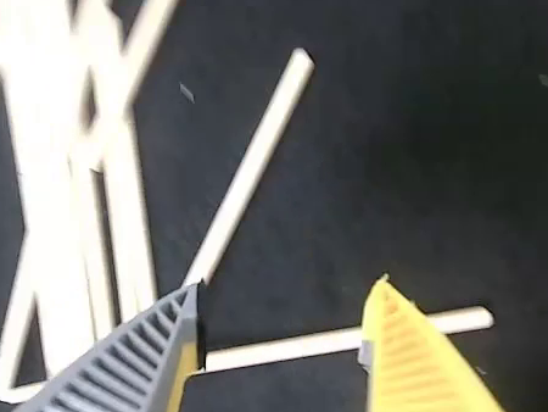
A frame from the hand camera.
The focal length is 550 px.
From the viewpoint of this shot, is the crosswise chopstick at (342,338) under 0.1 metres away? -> No
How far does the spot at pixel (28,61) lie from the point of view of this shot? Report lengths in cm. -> About 23.7 centimetres.
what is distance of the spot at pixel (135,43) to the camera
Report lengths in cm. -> Maybe 22.5 centimetres.
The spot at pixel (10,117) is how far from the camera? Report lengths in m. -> Around 0.240 metres.
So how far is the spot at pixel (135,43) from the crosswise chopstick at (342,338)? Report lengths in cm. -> Looks like 14.3 centimetres.
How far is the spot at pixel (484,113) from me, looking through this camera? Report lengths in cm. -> Its depth is about 19.7 centimetres.
